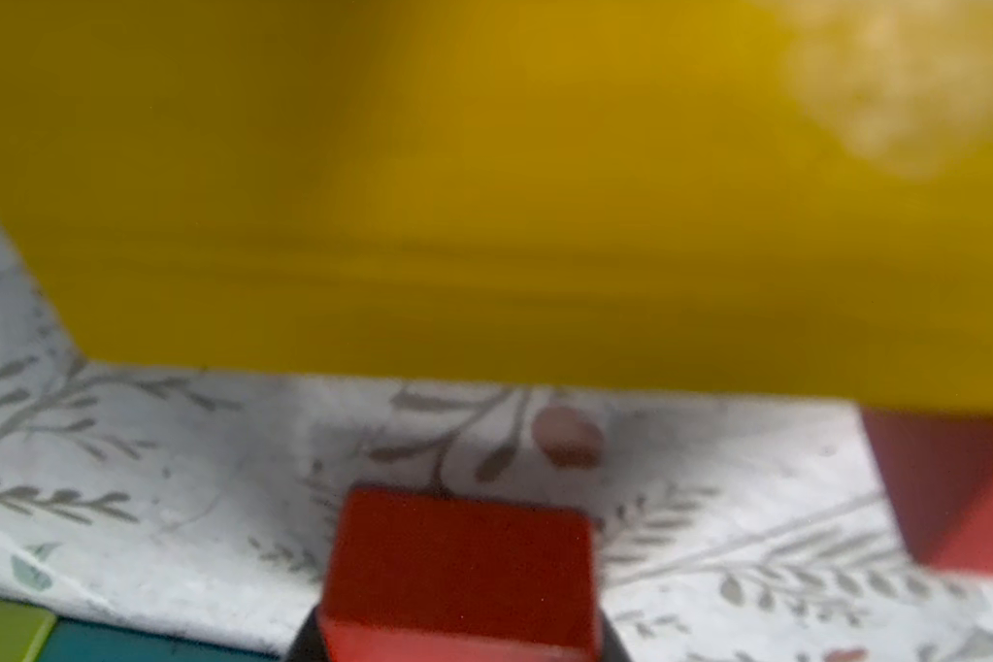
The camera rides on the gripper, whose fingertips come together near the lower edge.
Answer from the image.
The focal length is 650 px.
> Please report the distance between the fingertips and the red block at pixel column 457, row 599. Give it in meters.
I estimate 0.031 meters.
